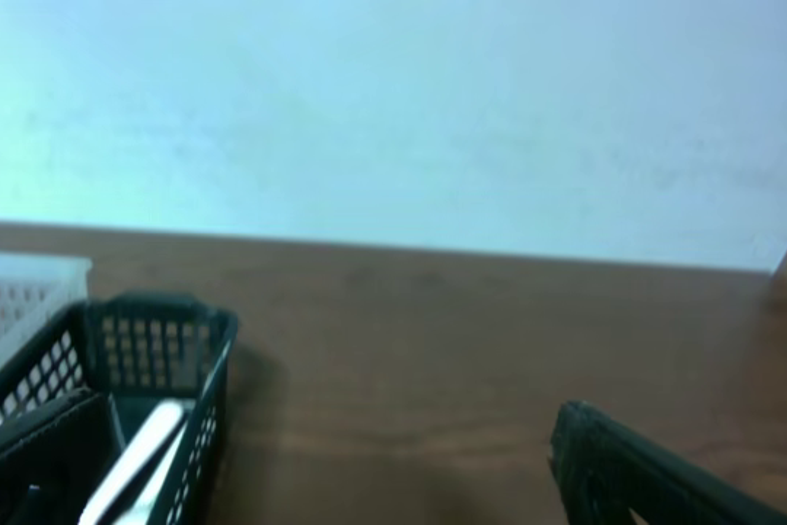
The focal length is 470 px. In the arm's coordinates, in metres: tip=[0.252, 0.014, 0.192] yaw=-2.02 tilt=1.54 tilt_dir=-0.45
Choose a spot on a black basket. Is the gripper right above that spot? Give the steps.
Black basket: pixel (137, 347)
Spot straight below the gripper: below the picture
Error right in the picture ≈ -0.146 m
Error up in the picture ≈ 0.219 m
Picture right, in the arm's axes = (cos(yaw), sin(yaw)) = (cos(-2.02), sin(-2.02)) = (-0.434, -0.901)
Picture up, in the arm's axes = (-sin(yaw), cos(yaw)) = (0.901, -0.434)
Move = error right × picture right + error up × picture up = -0.146 × (-0.434, -0.901) + 0.219 × (0.901, -0.434) = (0.261, 0.036) m
Target = tip + move = (0.252, 0.014) + (0.261, 0.036) = (0.513, 0.050) m
Distance to move = √(0.261² + 0.036²) = 0.263 m
Lined up (within 0.02 m)? 0.263 ≥ 0.02, so no
